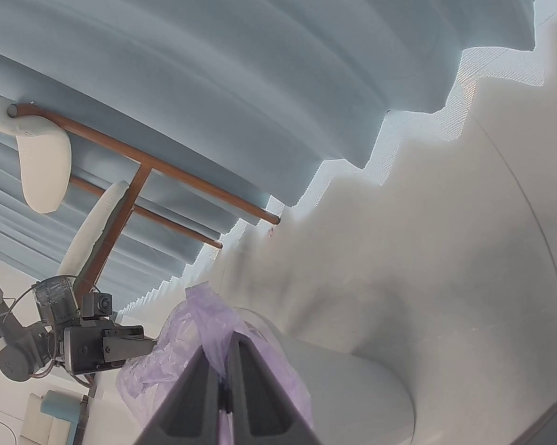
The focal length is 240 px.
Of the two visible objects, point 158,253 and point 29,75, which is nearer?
point 29,75

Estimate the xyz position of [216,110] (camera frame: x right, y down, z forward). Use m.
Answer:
(-0.118, -0.226, 0.452)

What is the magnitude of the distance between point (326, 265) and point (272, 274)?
0.575ft

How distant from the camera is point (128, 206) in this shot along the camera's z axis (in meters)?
0.515

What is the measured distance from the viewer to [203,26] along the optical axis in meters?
0.278

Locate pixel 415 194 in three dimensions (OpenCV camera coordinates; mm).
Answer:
(230, -45, 390)

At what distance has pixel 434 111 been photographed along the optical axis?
0.374m

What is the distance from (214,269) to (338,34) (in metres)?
0.822

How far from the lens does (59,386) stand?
2.015m

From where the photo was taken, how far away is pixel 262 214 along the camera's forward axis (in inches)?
26.83

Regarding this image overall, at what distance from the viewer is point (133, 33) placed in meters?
0.305

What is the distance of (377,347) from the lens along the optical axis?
33.1 centimetres

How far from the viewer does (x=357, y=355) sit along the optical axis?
1.135 ft

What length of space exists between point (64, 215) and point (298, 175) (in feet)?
2.983

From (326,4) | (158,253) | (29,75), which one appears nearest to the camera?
(326,4)

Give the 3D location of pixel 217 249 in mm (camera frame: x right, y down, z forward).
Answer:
(-241, 111, 949)

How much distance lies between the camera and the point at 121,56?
0.334m

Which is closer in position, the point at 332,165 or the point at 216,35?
the point at 216,35

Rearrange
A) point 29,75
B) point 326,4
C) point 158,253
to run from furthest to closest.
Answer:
point 158,253 > point 29,75 > point 326,4

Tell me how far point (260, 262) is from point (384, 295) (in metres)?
0.384

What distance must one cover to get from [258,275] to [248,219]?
0.170 m

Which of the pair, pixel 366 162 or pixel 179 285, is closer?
pixel 366 162

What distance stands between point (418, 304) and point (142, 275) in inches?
49.50
